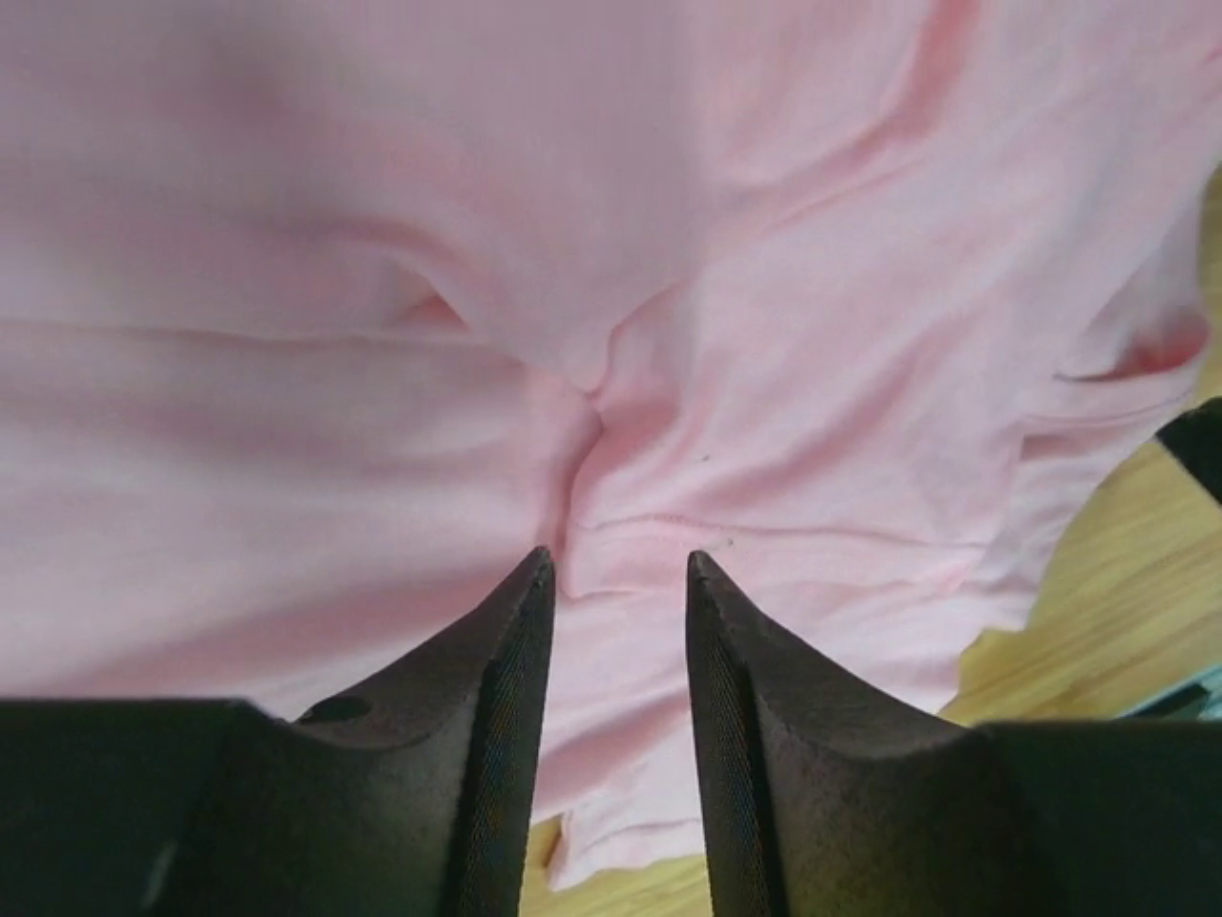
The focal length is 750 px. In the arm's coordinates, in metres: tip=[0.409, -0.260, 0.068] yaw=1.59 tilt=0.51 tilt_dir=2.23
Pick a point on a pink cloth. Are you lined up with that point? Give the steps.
Pink cloth: pixel (392, 295)
Where the gripper would land: (540, 448)
Gap right in the picture: about -0.029 m
Gap up in the picture: about 0.045 m
Picture right, in the arm's axes = (cos(yaw), sin(yaw)) = (cos(1.59), sin(1.59)) = (-0.019, 1.000)
Picture up, in the arm's axes = (-sin(yaw), cos(yaw)) = (-1.000, -0.019)
Move = gap right * picture right + gap up * picture up = -0.029 * (-0.019, 1.000) + 0.045 * (-1.000, -0.019) = (-0.044, -0.030) m
Target = tip + move = (0.409, -0.260) + (-0.044, -0.030) = (0.365, -0.290) m
Distance to move = sqrt((-0.044)^2 + (-0.030)^2) = 0.053 m
Lined up (within 0.02 m)? 0.053 >= 0.02, so no
